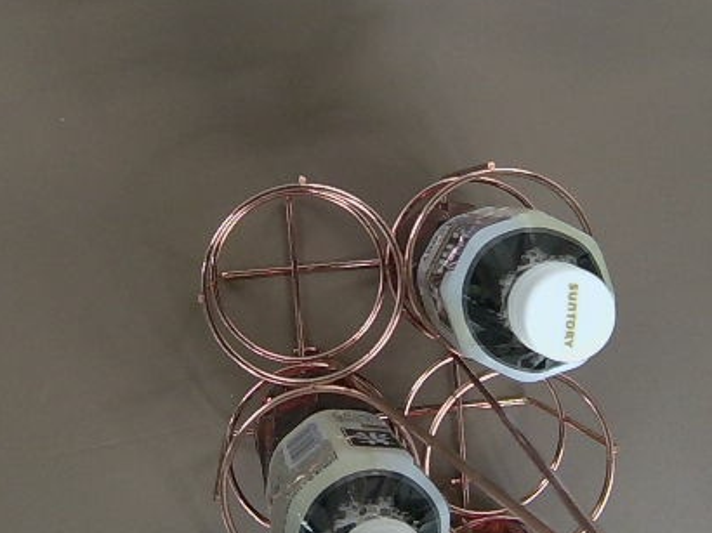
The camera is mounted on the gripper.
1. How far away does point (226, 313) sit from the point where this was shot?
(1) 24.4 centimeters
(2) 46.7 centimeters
(2)
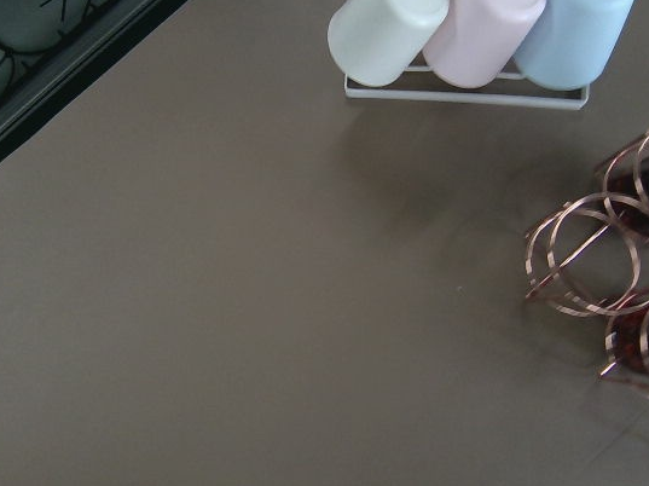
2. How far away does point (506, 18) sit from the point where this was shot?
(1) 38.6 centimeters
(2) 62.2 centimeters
(1)
